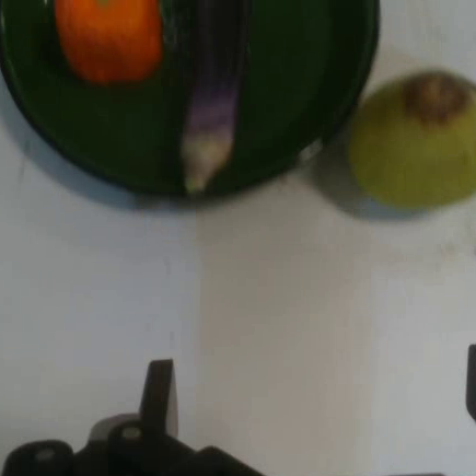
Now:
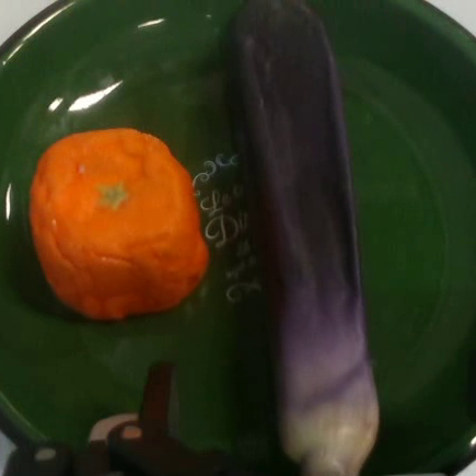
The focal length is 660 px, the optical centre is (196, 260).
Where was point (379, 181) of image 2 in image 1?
[280, 19]
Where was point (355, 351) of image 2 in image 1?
[226, 107]
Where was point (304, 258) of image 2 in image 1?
[211, 54]
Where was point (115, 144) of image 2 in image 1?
out of view
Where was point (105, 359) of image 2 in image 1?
[93, 105]
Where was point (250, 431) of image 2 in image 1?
[169, 155]
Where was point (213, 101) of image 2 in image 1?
out of view
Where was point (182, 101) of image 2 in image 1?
out of view
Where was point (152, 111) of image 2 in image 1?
out of view
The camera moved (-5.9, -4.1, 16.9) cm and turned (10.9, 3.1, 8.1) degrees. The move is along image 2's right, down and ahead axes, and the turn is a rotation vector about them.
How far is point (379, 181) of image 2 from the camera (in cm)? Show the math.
Same point in image 1: (280, 19)
Lens distortion: small
With the camera's turn undone = (280, 19) rotated by (-10.9, -3.1, -8.1) degrees = (216, 148)
Disparity in x = 216 − 379 = -163 px
Pixels from centre = 216 − 196 = 20 px
Depth = (focal length × move right − pixels from centre × move ahead) ÷ disparity = (660 × (-5.9) − 20 × 16.9) ÷ (-163) = (-3894 − 338) ÷ (-163) = -4232 ÷ (-163) = 26.0 cm
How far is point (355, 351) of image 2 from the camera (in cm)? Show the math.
Same point in image 1: (226, 107)
Lens distortion: small
With the camera's turn undone = (226, 107) rotated by (-10.9, -3.1, -8.1) degrees = (177, 235)
Disparity in x = 177 − 355 = -178 px
Pixels from centre = 177 − 196 = -19 px
Depth = (focal length × move right − pixels from centre × move ahead) ÷ disparity = (660 × (-5.9) − (-19) × 16.9) ÷ (-178) = (-3894 − (-321.1)) ÷ (-178) = -3572.9 ÷ (-178) = 20.1 cm
